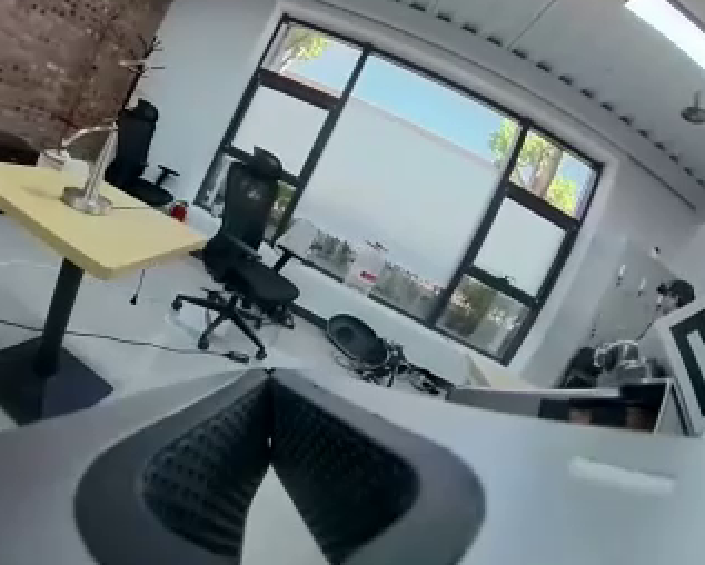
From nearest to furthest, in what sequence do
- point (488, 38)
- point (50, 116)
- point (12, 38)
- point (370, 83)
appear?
1. point (12, 38)
2. point (50, 116)
3. point (488, 38)
4. point (370, 83)

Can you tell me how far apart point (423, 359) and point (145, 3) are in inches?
168.44

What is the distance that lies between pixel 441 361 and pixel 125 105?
3.766 metres

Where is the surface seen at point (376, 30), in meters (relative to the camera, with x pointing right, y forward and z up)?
(0.326, 2.467, 2.186)

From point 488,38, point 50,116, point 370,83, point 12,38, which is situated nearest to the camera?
point 12,38

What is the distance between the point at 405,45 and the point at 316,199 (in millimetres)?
1633

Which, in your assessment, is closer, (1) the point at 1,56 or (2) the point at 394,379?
(1) the point at 1,56

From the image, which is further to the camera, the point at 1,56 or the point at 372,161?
the point at 372,161

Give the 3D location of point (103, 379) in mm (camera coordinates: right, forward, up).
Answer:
(-959, 1112, -440)

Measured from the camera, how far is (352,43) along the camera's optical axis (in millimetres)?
2734

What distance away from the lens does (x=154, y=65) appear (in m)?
2.452

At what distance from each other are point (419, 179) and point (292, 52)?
5.828ft

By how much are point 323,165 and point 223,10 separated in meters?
1.887

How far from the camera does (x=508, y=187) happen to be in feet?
10.207

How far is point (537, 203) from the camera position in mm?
3162

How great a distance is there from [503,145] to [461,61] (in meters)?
0.906

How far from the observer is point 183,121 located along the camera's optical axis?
8.621ft

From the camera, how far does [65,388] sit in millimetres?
943

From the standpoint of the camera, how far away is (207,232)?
2896 mm

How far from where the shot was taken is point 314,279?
2.978 metres

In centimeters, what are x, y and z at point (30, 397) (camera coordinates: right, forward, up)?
(-103.0, 80.1, -45.7)

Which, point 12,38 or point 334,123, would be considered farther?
point 334,123

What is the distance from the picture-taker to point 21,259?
4.237 feet
